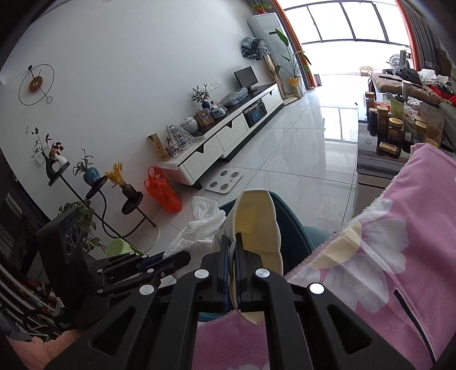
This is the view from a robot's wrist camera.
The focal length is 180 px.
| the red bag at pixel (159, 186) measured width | 0.2 metres |
